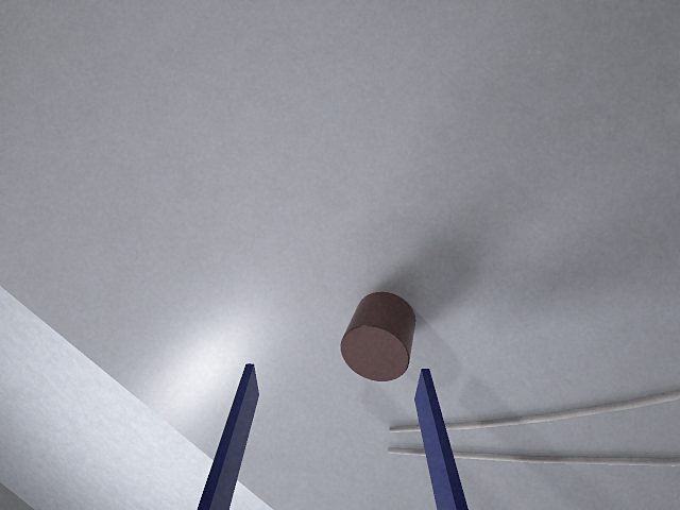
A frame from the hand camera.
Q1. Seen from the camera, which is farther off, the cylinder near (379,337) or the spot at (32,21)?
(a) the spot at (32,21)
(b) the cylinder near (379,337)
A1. a

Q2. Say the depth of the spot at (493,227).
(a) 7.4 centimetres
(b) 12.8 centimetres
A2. b

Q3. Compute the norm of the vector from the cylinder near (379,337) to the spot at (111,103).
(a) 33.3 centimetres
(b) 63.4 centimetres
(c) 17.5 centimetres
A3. c

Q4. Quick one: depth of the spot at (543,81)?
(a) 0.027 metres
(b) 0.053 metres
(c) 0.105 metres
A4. c

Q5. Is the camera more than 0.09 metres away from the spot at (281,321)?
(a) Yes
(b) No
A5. a

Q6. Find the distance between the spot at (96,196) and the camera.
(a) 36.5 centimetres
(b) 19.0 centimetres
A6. b

